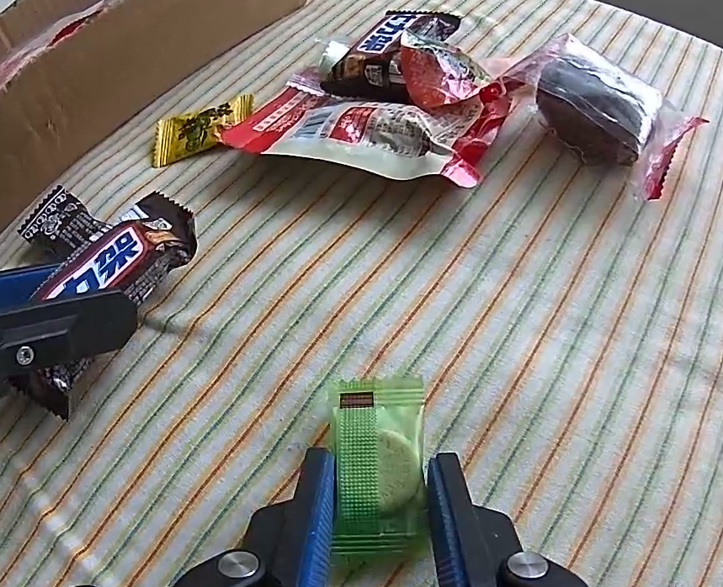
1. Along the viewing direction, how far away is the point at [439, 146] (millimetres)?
171 millimetres.
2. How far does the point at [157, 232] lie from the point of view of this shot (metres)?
Roughly 0.160 metres.
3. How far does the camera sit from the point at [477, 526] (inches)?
3.4 inches or so.
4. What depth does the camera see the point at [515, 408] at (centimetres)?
13.3 centimetres, roughly.
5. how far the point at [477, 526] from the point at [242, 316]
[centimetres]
roughly 10.0 centimetres
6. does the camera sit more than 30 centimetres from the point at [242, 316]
No.
